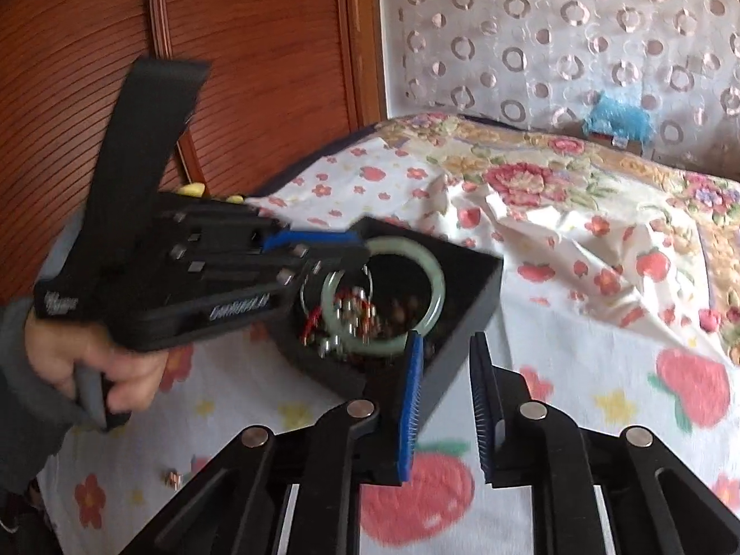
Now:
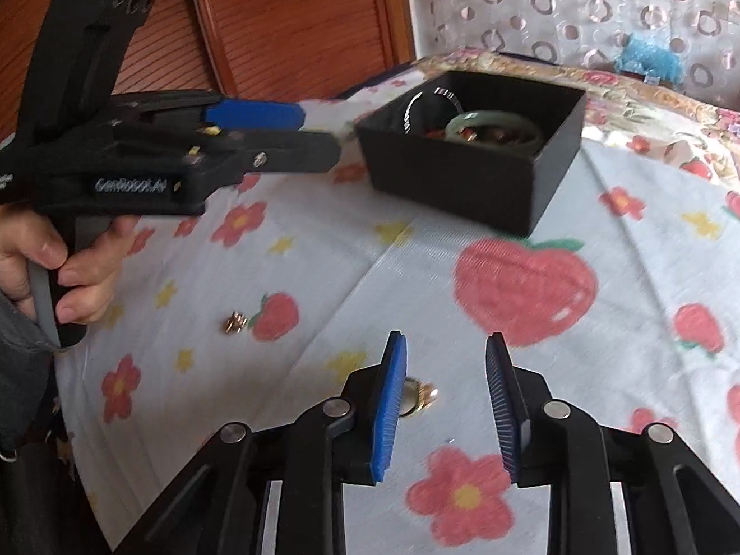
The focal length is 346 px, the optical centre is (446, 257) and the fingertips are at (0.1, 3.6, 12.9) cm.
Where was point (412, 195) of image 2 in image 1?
[310, 372]
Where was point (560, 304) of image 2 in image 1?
[433, 510]
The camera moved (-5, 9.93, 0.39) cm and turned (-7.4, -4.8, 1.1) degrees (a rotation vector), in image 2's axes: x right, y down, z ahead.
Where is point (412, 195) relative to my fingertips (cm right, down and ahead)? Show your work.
Same point in image 1: (310, 372)
Lens distortion: too large to triangulate
Estimated depth ≈ 23.5 cm
Right of the camera = (x - centre x) × depth / focal length = (412 - 446) × 23.5 / 346 = -2.3 cm
Down from the camera = (y - centre y) × depth / focal length = (195 - 257) × 23.5 / 346 = -4.2 cm
Offset = (right, down, depth) - fingertips = (-2.3, -4.2, 23.5) - (0.1, 3.6, 12.9) = (-2.4, -7.8, 10.6) cm
Between the fingers? no
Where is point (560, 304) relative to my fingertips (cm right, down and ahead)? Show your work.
Same point in image 1: (433, 510)
Lens distortion: too large to triangulate
Estimated depth ≈ 17.2 cm
Right of the camera ≈ 5.9 cm
Down from the camera ≈ 2.4 cm
Offset = (right, down, depth) - fingertips = (5.9, 2.4, 17.2) - (0.1, 3.6, 12.9) = (5.8, -1.2, 4.3) cm
Between the fingers? no
